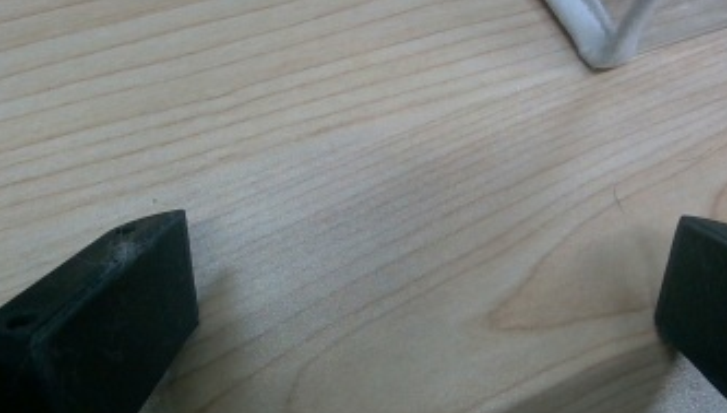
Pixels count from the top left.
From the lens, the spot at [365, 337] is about 102 mm away.
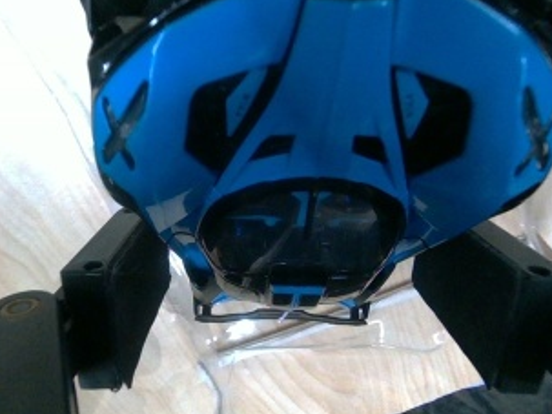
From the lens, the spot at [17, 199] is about 164 mm away.
